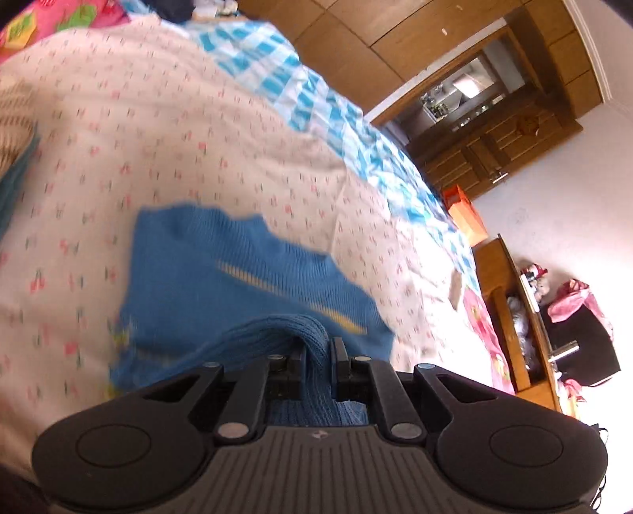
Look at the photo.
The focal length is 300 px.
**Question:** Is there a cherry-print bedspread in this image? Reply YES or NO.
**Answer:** YES

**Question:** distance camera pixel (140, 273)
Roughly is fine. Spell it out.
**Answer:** Twenty-one centimetres

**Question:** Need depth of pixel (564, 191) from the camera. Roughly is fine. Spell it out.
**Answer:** One hundred seventy-two centimetres

